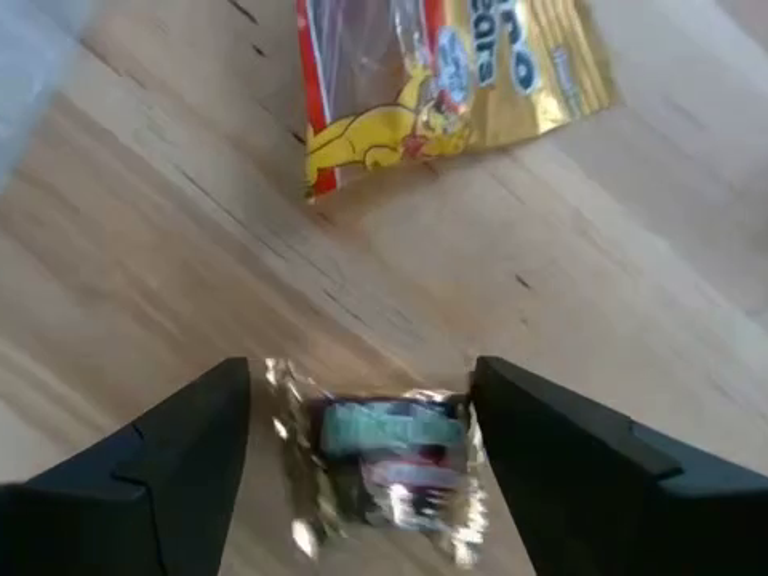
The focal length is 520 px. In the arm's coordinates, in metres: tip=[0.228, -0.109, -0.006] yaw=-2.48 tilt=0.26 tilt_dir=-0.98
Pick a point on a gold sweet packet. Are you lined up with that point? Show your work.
Gold sweet packet: at (439, 80)
Where the gripper would land: (367, 370)
Error right in the picture ~ 0.013 m
Error up in the picture ~ 0.059 m
Picture right, in the arm's axes = (cos(yaw), sin(yaw)) = (cos(-2.48), sin(-2.48)) = (-0.789, -0.614)
Picture up, in the arm's axes = (-sin(yaw), cos(yaw)) = (0.614, -0.789)
Move = error right * picture right + error up * picture up = 0.013 * (-0.789, -0.614) + 0.059 * (0.614, -0.789) = (0.026, -0.055) m
New position = tip + move = (0.228, -0.109) + (0.026, -0.055) = (0.254, -0.164) m
Distance to move = sqrt(0.026**2 + (-0.055)**2) = 0.061 m
Lined up (within 0.02 m)? 0.061 >= 0.02, so no
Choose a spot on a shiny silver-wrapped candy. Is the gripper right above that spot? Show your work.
Shiny silver-wrapped candy: at (391, 456)
Where the gripper would land: (367, 370)
Error right in the picture ~ 0.004 m
Error up in the picture ~ -0.016 m
Picture right, in the arm's axes = (cos(yaw), sin(yaw)) = (cos(-2.48), sin(-2.48)) = (-0.789, -0.614)
Picture up, in the arm's axes = (-sin(yaw), cos(yaw)) = (0.614, -0.789)
Move = error right * picture right + error up * picture up = 0.004 * (-0.789, -0.614) + (-0.016) * (0.614, -0.789) = (-0.013, 0.010) m
New position = tip + move = (0.228, -0.109) + (-0.013, 0.010) = (0.215, -0.099) m
Distance to move = sqrt((-0.013)**2 + 0.010**2) = 0.016 m
Lined up (within 0.02 m)? 0.016 < 0.02, so yes
